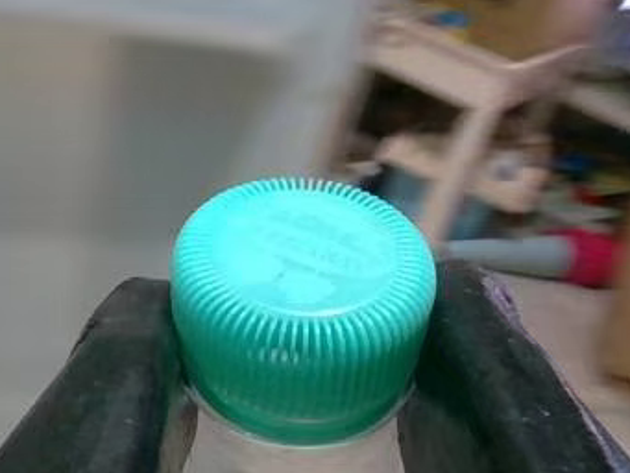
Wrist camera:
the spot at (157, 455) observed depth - 67 millimetres
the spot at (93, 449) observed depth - 61 millimetres
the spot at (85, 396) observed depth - 65 millimetres
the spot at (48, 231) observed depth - 378 millimetres
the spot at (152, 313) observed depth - 79 millimetres
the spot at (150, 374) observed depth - 71 millimetres
